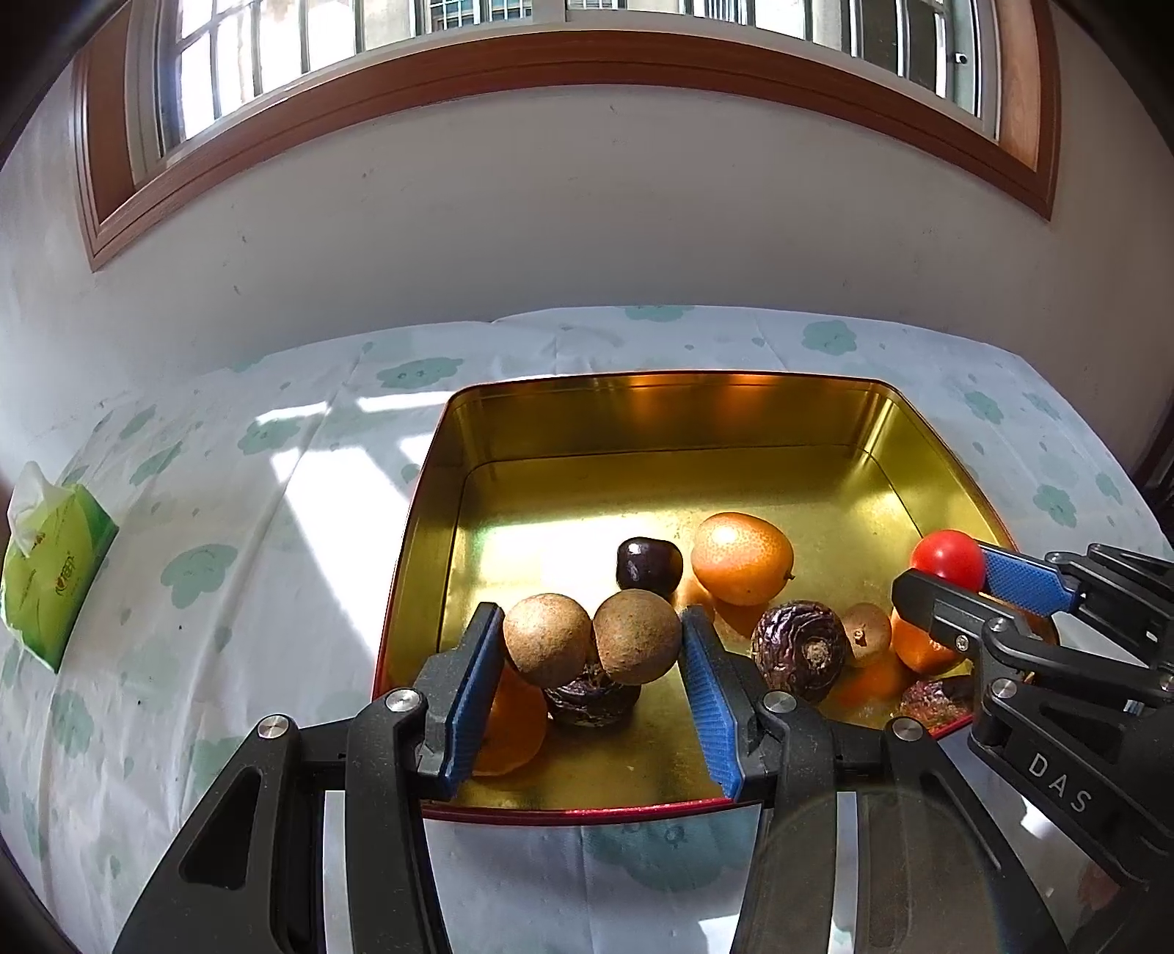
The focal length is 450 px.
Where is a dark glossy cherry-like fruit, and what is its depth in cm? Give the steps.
Position in the image: (646, 563)
Endpoints: (616, 558), (681, 574)
Size in the image = sqrt((681 - 616)**2 + (574 - 558)**2) = 67 px
Actual size ~ 2.6 cm
Distance from the camera = focal length * actual size / size in the image = 450 * 2.6 / 67 = 17.5 cm
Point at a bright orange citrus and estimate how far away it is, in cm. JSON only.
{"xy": [740, 558], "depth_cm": 15.6}
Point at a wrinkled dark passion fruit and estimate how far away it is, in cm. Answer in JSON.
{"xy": [591, 696], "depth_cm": 12.9}
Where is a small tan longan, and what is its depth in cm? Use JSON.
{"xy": [866, 635], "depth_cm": 13.9}
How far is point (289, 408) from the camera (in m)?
0.294
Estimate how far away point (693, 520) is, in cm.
20.6
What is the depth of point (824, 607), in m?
0.138
